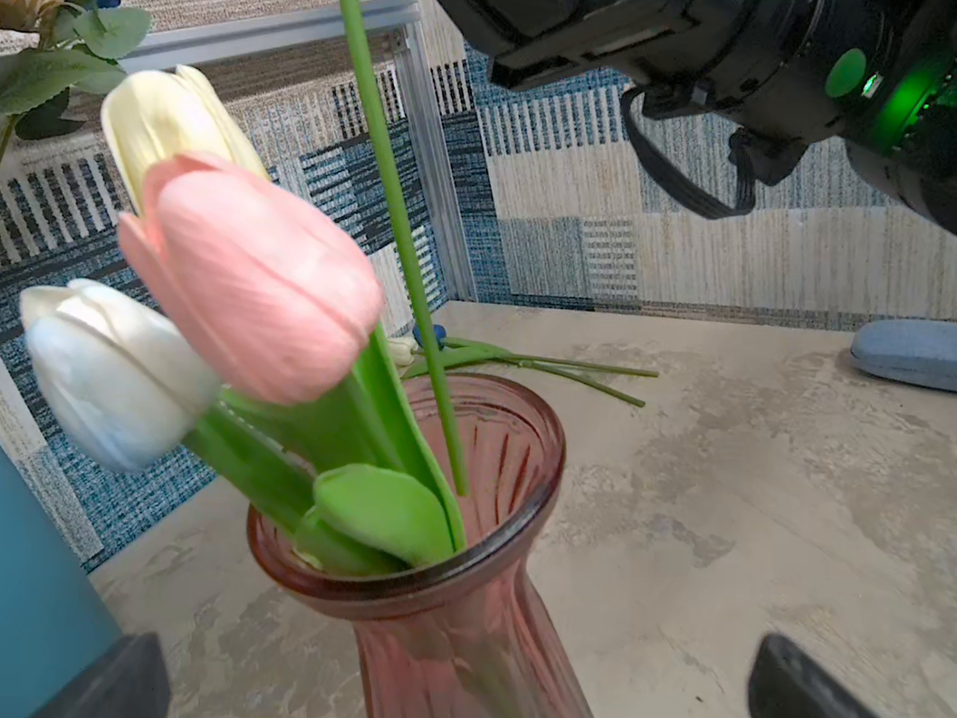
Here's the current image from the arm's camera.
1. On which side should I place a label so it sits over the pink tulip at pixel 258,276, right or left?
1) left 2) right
1
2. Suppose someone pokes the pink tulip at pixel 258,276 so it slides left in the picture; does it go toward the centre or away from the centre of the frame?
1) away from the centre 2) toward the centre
1
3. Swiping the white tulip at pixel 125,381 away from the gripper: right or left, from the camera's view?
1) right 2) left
2
